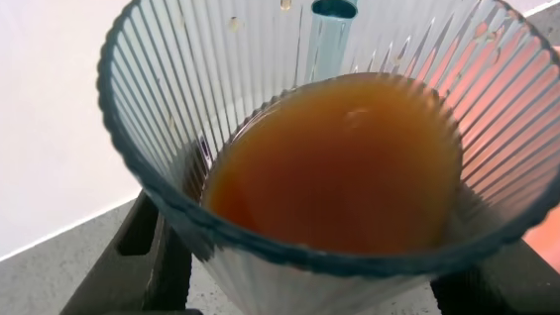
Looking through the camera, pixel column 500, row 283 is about 70 millimeters away.
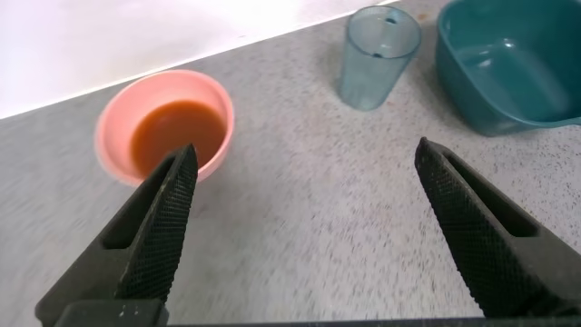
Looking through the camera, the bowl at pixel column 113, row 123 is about 336 millimeters away.
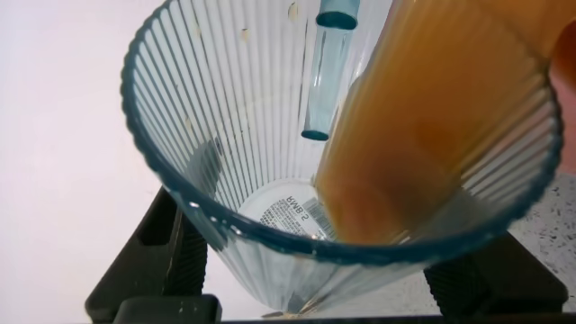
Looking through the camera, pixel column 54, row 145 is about 315 millimeters away.
